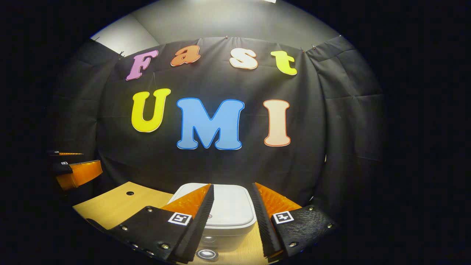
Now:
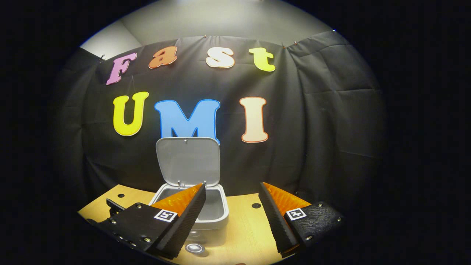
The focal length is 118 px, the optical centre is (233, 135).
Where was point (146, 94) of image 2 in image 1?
[168, 91]
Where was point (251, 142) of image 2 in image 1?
[273, 146]
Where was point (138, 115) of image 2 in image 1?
[159, 112]
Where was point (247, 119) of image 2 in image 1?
[271, 122]
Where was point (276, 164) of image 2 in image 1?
[295, 169]
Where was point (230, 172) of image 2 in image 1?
[250, 176]
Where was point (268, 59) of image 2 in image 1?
[290, 62]
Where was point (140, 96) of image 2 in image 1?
[162, 93]
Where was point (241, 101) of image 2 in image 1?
[265, 103]
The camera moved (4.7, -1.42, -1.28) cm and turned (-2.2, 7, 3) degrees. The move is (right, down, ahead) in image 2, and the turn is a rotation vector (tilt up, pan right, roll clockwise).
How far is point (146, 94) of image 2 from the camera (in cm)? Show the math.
Same point in image 1: (168, 91)
Lens distortion: too large to triangulate
Depth by eye ≈ 50.4 cm
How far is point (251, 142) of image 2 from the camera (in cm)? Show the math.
Same point in image 1: (273, 146)
Lens distortion: small
With the camera's turn undone = (273, 146) rotated by (2.2, -7, -3) degrees = (258, 139)
Parallax in x = 258 - 251 = 7 px, too small to triangulate
Depth by eye ≈ 66.9 cm
